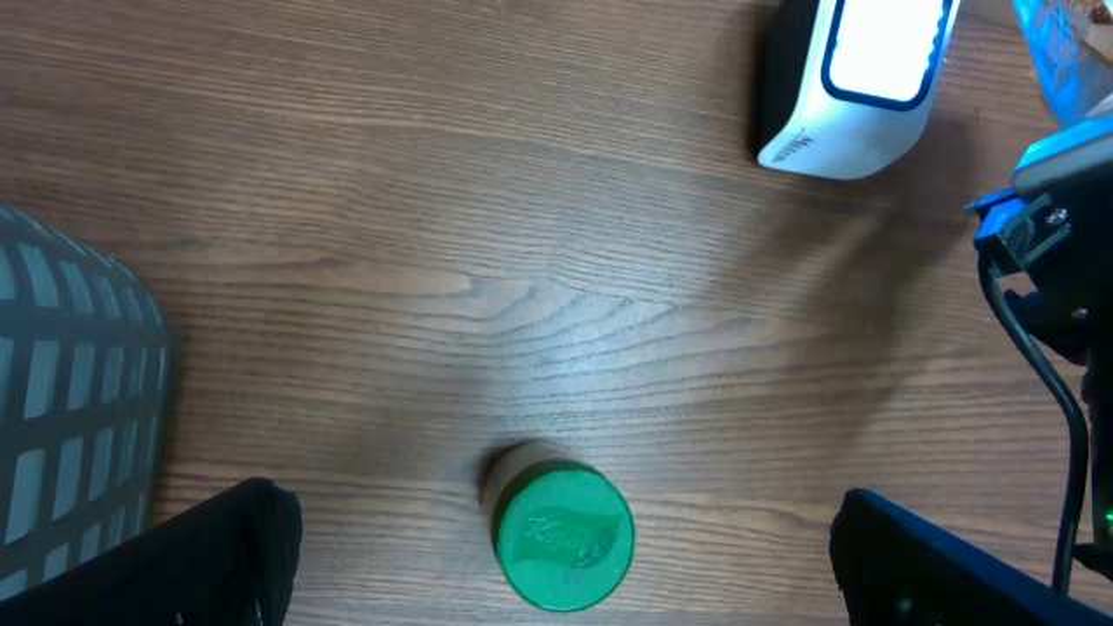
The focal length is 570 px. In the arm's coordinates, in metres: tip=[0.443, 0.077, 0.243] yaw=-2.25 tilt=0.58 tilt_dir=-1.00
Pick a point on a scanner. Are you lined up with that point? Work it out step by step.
Scanner: pixel (853, 87)
Spot straight below the gripper: (470, 409)
Gap right in the picture ≈ 0.215 m
Gap up in the picture ≈ 0.191 m
Picture right, in the arm's axes = (cos(yaw), sin(yaw)) = (cos(-2.25), sin(-2.25)) = (-0.628, -0.778)
Picture up, in the arm's axes = (-sin(yaw), cos(yaw)) = (0.778, -0.628)
Move = gap right * picture right + gap up * picture up = 0.215 * (-0.628, -0.778) + 0.191 * (0.778, -0.628) = (0.014, -0.287) m
New position = tip + move = (0.443, 0.077) + (0.014, -0.287) = (0.457, -0.210) m
Distance to move = sqrt(0.014^2 + (-0.287)^2) = 0.287 m
Lined up (within 0.02 m)? 0.287 >= 0.02, so no
